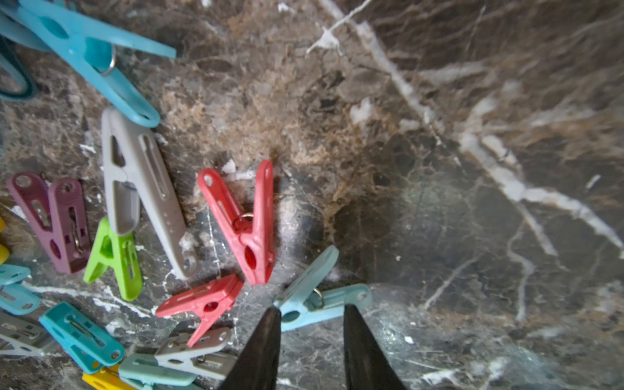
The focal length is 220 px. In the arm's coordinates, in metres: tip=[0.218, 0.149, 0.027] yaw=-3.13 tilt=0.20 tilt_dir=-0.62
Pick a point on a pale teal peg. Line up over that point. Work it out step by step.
Pale teal peg: pixel (306, 286)
Where the gripper would land: (316, 295)
Gap right in the picture ≈ -0.005 m
Gap up in the picture ≈ 0.007 m
Picture right, in the arm's axes = (cos(yaw), sin(yaw)) = (cos(-3.13), sin(-3.13)) = (-1.000, -0.012)
Picture up, in the arm's axes = (-sin(yaw), cos(yaw)) = (0.012, -1.000)
Move = gap right × picture right + gap up × picture up = -0.005 × (-1.000, -0.012) + 0.007 × (0.012, -1.000) = (0.005, -0.007) m
Goal = tip + move = (0.218, 0.149) + (0.005, -0.007) = (0.223, 0.142) m
Distance to move = √(0.005² + (-0.007)²) = 0.009 m
Lined up before the move (within 0.02 m)? 0.009 < 0.02, so yes
